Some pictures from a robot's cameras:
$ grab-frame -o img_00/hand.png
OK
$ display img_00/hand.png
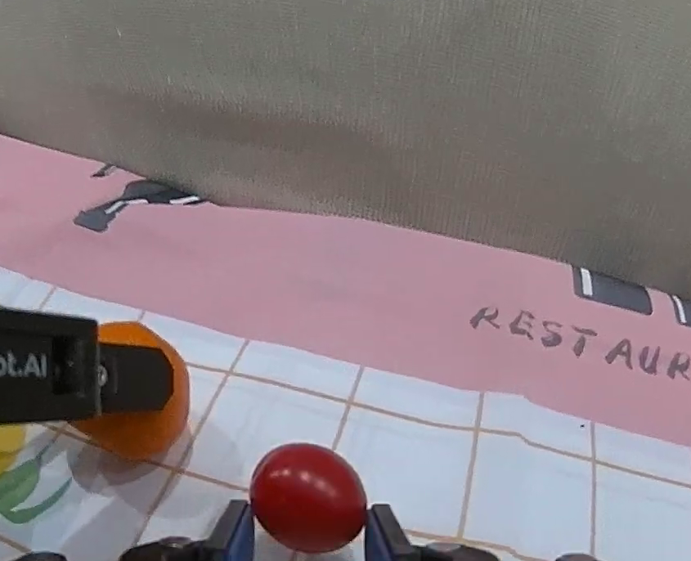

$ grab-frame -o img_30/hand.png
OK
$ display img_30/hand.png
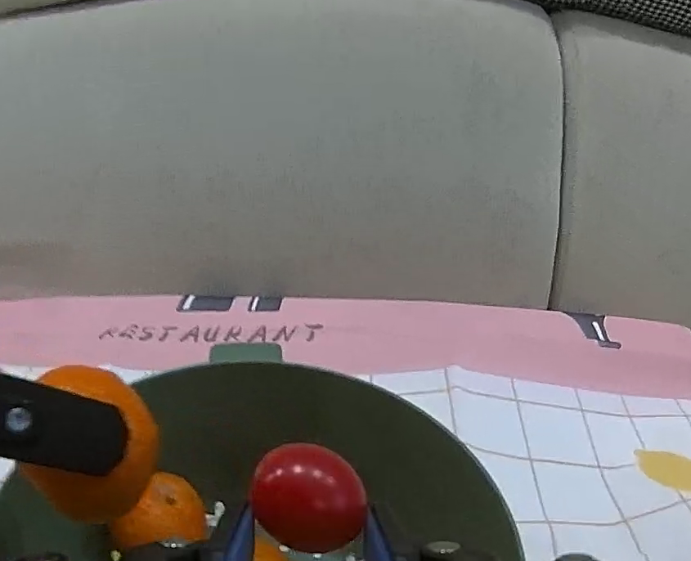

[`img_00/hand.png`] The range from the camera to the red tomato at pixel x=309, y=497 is 0.128 m.
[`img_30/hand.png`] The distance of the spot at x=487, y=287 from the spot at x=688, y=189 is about 0.210 m.
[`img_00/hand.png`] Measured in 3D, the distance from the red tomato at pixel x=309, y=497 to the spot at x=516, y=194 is 0.238 m.
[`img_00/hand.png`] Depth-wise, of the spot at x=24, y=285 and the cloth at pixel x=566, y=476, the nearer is the cloth at pixel x=566, y=476.
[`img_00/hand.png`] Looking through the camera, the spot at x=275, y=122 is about 0.344 m away.
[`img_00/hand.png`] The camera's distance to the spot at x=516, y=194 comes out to 0.321 m.
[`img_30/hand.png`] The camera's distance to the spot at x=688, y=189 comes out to 0.482 m.
